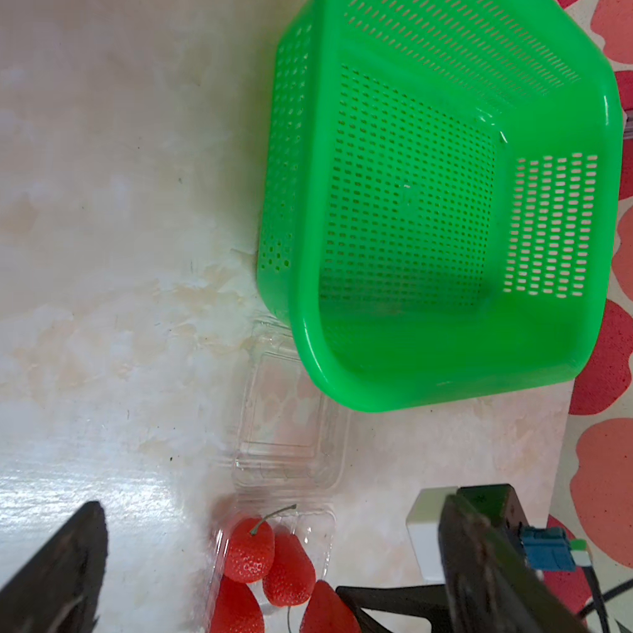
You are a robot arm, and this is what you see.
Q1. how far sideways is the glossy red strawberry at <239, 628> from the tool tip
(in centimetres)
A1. left by 1.8 centimetres

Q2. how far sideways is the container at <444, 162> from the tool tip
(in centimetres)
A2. right by 16.7 centimetres

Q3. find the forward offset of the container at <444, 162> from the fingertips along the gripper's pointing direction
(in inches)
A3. 13.4 inches

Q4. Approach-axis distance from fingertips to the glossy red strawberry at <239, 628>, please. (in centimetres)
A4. 8.5 centimetres

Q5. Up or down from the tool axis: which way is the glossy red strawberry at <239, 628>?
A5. down

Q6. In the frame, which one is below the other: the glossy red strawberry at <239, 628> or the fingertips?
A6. the glossy red strawberry at <239, 628>

